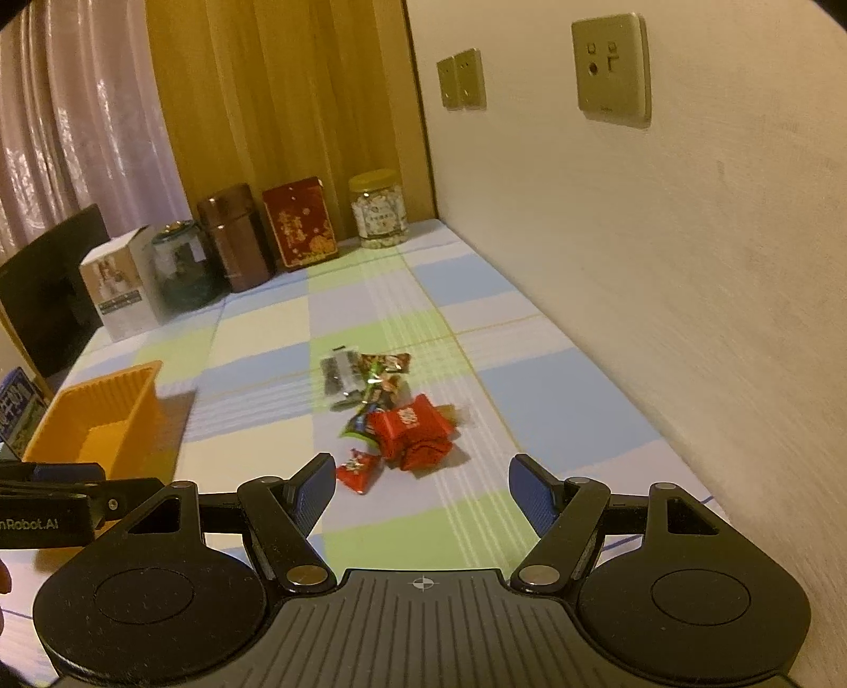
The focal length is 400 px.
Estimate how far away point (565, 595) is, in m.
0.055
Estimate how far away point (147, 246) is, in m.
0.612
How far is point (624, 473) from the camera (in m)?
0.284
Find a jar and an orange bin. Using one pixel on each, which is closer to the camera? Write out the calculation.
Jar: pixel (377, 204), depth: about 68.1 cm
Orange bin: pixel (104, 421), depth: about 43.4 cm
Compare the depths: 43.4 < 68.1
Answer: orange bin
